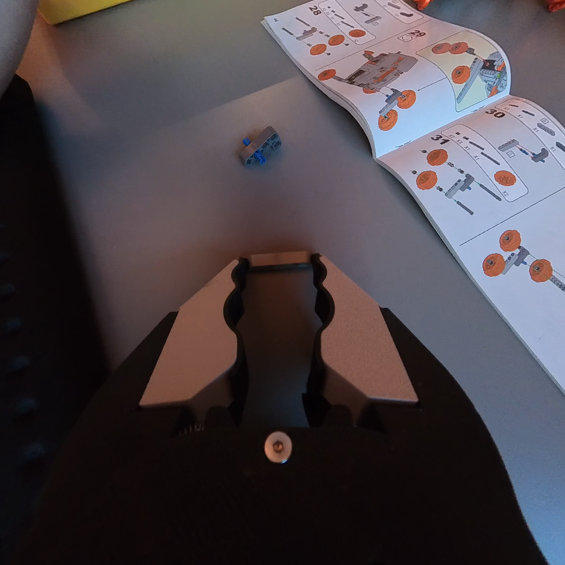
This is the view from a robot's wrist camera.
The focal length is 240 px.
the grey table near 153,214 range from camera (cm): 16.7
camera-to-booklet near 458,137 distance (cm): 17.0
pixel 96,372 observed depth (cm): 13.2
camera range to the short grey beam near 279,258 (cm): 14.8
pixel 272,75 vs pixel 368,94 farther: pixel 272,75
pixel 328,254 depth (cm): 15.5
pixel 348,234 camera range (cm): 15.8
